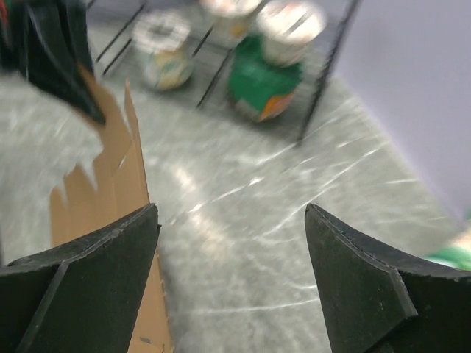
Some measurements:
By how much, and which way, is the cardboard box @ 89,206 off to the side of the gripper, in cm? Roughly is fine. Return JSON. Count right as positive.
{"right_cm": -20}
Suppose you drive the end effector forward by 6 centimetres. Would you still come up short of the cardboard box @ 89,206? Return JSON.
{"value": true}
